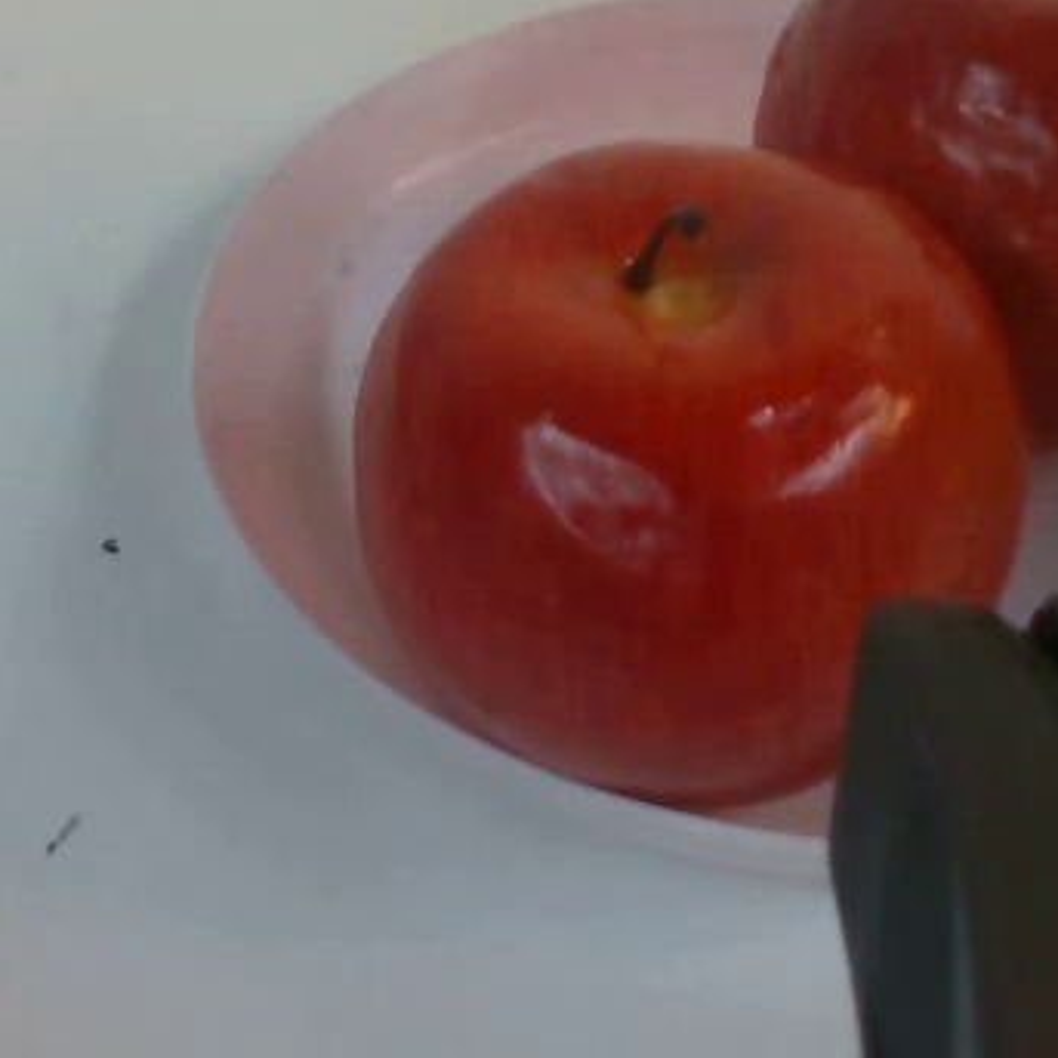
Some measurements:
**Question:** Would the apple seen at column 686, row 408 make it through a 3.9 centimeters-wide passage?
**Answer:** No.

